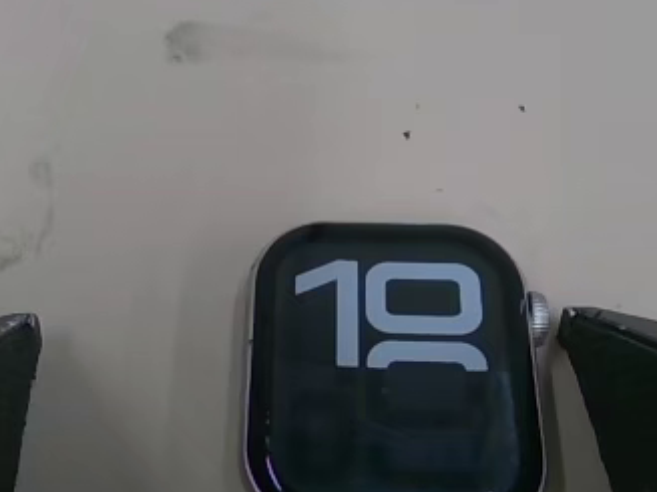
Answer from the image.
1. depth of pixel column 246, row 25
Give it in cm.
Estimated at 12.7 cm.
2. depth of pixel column 276, row 452
Give it in cm.
Estimated at 9.2 cm.
3. depth of pixel column 41, row 412
Give it in cm.
Estimated at 9.4 cm.
4. depth of pixel column 495, row 272
Give it in cm.
Estimated at 10.3 cm.
5. depth of pixel column 175, row 91
Give it in cm.
Estimated at 12.0 cm.
6. depth of pixel column 203, row 444
Give it in cm.
Estimated at 9.3 cm.
7. distance camera pixel column 499, row 444
Give it in cm.
Its depth is about 9.3 cm.
